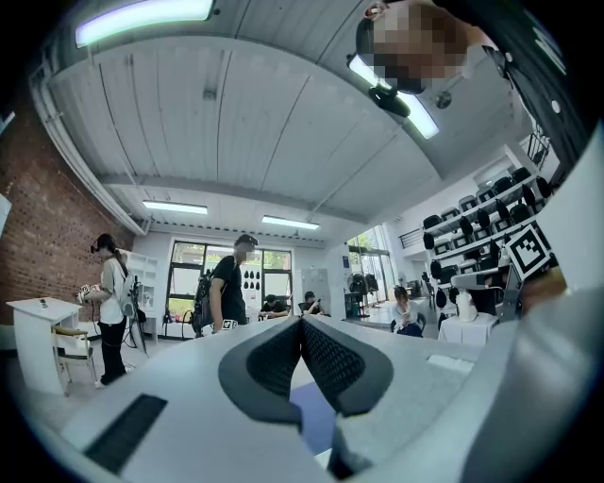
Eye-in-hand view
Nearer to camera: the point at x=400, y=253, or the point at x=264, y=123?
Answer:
The point at x=264, y=123.
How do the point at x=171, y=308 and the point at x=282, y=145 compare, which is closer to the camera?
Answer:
The point at x=282, y=145.
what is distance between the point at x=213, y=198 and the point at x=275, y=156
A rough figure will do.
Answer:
Roughly 152 cm.
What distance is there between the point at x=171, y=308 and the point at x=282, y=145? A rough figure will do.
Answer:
Roughly 445 cm.
